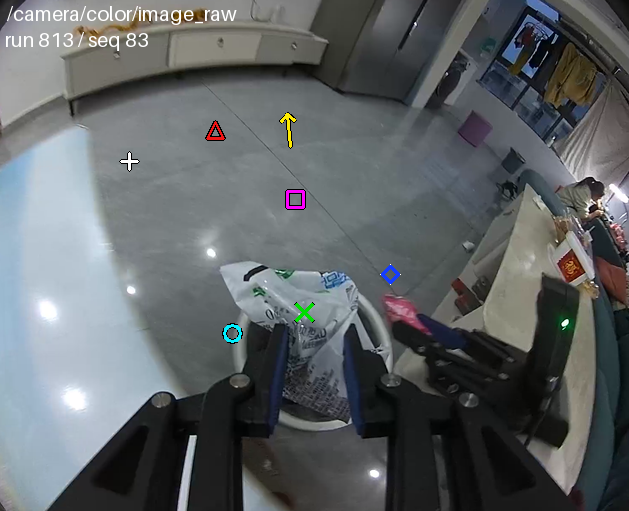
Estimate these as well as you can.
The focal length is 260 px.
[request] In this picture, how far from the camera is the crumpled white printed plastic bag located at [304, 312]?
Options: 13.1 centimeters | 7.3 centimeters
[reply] 13.1 centimeters
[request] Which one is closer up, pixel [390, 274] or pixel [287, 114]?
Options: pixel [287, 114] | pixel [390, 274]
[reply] pixel [390, 274]
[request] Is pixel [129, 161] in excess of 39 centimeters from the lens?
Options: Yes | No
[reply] Yes
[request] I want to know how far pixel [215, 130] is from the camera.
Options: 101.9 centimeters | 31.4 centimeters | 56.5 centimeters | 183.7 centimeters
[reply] 101.9 centimeters
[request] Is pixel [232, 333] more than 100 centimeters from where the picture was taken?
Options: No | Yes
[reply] No
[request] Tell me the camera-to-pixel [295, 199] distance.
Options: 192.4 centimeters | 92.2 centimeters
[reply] 92.2 centimeters
